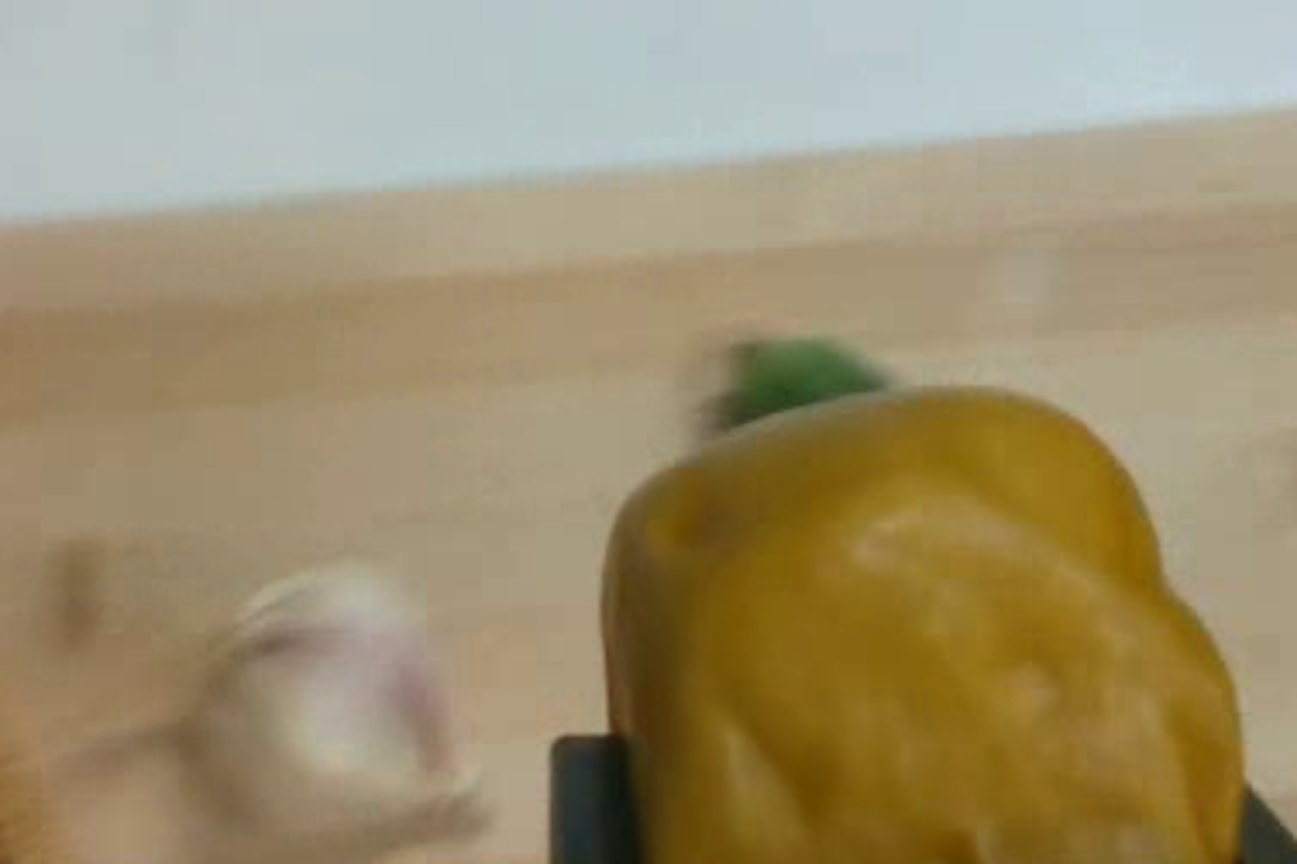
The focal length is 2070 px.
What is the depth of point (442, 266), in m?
0.423
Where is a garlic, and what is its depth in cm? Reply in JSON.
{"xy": [314, 710], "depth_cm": 38.4}
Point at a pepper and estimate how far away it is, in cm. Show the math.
Pixel: (930, 776)
Edge pixels: (638, 777), (1243, 777)
Size in the image = 1243 - 638 = 605 px
True size ≈ 4.3 cm
Depth = focal length · true size / size in the image = 2070 · 4.3 / 605 = 14.7 cm
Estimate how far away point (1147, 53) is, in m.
0.447
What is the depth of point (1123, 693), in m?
0.147
